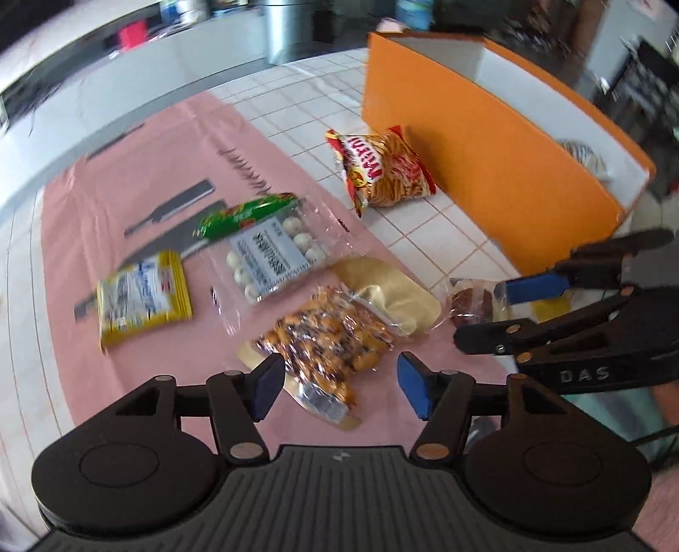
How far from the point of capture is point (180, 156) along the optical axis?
0.313 metres

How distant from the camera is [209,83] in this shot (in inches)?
49.61

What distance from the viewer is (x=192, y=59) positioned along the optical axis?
1.171 metres

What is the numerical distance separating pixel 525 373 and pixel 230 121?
40.4 cm

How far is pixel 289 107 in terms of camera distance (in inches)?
14.60

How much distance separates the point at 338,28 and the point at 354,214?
2127mm

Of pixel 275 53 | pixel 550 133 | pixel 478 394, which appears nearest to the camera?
pixel 478 394

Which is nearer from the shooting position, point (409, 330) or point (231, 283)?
point (409, 330)

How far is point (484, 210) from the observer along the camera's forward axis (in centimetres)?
26.2

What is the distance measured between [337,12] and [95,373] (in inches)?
89.54

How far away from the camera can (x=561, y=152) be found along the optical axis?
167 mm

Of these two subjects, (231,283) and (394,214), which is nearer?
(231,283)

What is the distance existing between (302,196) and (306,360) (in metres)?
0.157

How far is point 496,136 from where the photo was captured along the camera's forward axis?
210mm

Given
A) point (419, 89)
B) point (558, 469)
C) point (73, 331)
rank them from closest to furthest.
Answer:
1. point (558, 469)
2. point (73, 331)
3. point (419, 89)

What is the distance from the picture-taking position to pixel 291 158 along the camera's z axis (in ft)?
1.030

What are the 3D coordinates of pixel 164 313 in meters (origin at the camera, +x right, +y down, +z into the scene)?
(-0.126, 0.022, 0.202)

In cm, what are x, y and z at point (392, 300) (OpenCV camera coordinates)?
(3.5, 1.2, 20.7)

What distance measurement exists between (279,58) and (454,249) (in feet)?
5.419

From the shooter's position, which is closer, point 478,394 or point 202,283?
point 478,394

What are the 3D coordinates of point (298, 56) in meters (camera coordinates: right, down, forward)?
(-0.225, -1.210, 1.362)

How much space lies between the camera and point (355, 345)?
0.641 ft

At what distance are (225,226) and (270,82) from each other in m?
0.315
